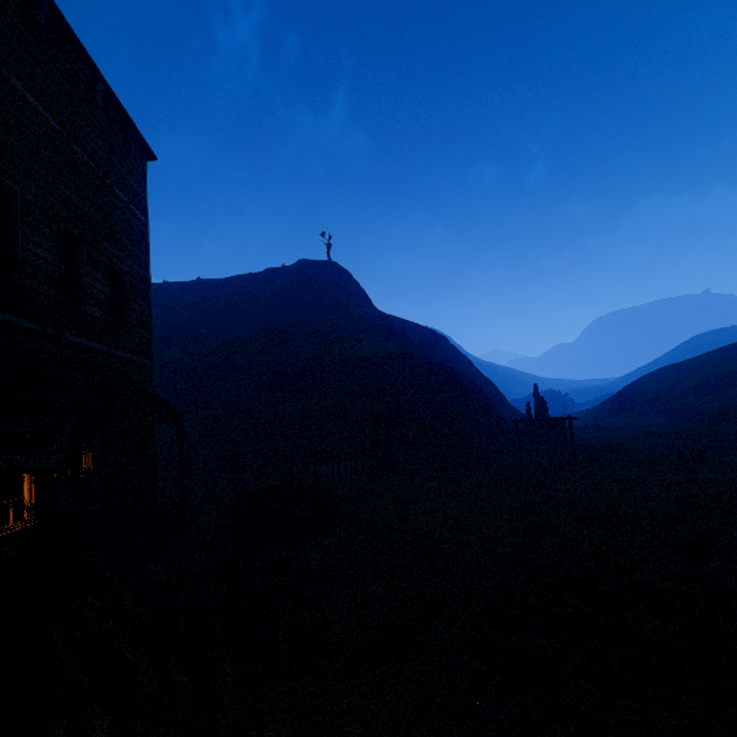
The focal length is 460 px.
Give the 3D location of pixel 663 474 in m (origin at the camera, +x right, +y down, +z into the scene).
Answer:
(10.62, 3.84, 15.84)

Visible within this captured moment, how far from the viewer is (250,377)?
29304 mm

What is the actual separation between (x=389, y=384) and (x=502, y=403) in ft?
74.8

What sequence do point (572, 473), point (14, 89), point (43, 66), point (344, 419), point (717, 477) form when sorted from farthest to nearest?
point (344, 419) → point (572, 473) → point (717, 477) → point (43, 66) → point (14, 89)

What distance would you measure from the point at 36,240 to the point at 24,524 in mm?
4644

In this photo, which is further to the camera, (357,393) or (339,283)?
(339,283)

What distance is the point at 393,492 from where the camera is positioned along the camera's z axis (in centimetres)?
1691

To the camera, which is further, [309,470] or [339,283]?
[339,283]

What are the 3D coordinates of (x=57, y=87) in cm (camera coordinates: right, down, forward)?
(-596, -539, 920)

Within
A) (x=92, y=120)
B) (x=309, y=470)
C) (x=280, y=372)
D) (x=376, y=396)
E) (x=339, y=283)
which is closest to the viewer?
(x=92, y=120)

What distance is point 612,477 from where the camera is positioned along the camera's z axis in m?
16.2

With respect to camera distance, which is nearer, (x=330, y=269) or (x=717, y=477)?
(x=717, y=477)

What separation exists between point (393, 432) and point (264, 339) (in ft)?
59.3

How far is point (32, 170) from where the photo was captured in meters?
8.19

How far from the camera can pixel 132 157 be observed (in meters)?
12.7

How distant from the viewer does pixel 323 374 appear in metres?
28.7

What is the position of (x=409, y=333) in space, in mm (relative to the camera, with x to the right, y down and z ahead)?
(3906, -3321, 43524)

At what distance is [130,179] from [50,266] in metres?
5.09

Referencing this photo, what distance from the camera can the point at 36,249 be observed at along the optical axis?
26.6ft

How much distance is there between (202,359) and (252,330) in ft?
23.3

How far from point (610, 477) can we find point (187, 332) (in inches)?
1425

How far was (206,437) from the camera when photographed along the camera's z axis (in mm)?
23058

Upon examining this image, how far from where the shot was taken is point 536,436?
21.6 metres
